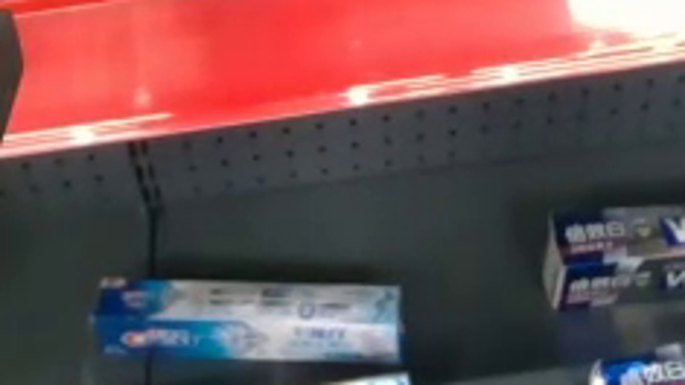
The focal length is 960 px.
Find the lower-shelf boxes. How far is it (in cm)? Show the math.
Position in the image: (243, 316)
Edges: (94, 317), (400, 326)
Apparent size = sqrt((400 - 94)^2 + (326 - 317)^2) = 306 px
Actual size ≈ 19.3 cm
Distance = focal length * actual size / apparent size = 960 * 19.3 / 306 = 60.5 cm
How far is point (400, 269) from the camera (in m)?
0.639
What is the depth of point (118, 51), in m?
0.245
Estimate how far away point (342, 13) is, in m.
0.248
